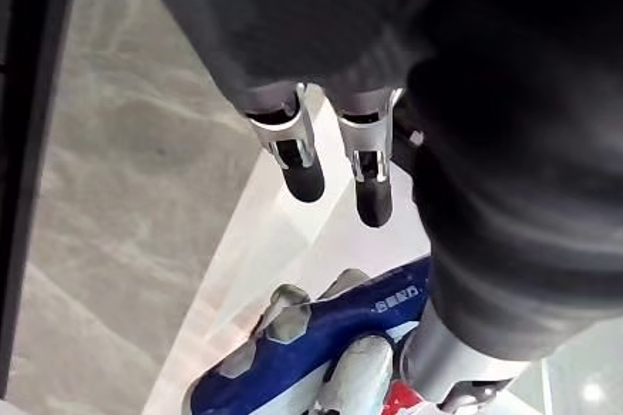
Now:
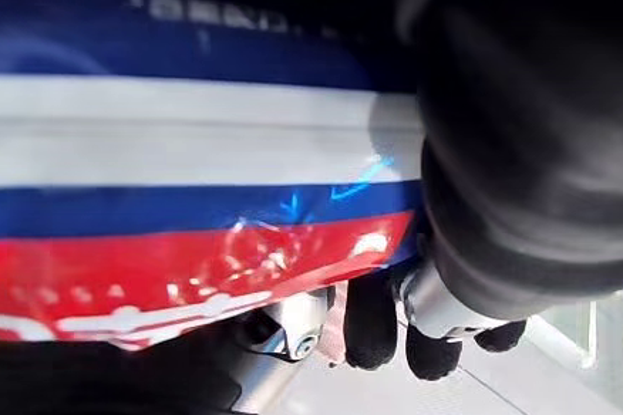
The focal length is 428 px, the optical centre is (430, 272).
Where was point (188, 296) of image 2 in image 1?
moved
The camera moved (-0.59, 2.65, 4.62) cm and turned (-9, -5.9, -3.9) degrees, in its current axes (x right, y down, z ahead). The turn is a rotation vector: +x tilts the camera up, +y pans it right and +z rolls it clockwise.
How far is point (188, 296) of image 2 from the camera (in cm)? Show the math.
In image 1: it moved, so can't triangulate
Depth ≈ 7.6 cm
